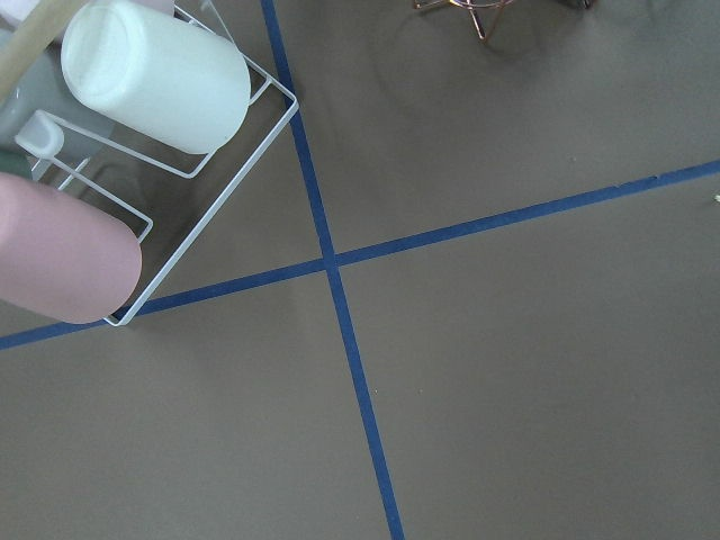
Input: Looking at this photo, what's the depth of the surface at (277, 276)? Tell me briefly.
Output: About 41.8 cm from the camera.
Input: depth of the surface at (151, 217)
Tell me briefly.
Output: About 42.0 cm.
Input: need distance the surface at (482, 182) to the surface at (539, 457)
Tell me briefly.
Output: About 22.0 cm apart.
Input: Length of the straight line joining the surface at (423, 399) and the surface at (151, 217)? Tell me briefly.
Output: Just about 26.1 cm.
Input: How far back from the lens is the surface at (147, 273)? Tell me briefly.
Output: It's 41.9 cm away.
Input: Find the depth of the surface at (414, 438). Tell me briefly.
Output: 41.2 cm or so.
Input: the depth at the surface at (423, 399)? Tell me briefly.
Output: That's 41.2 cm.
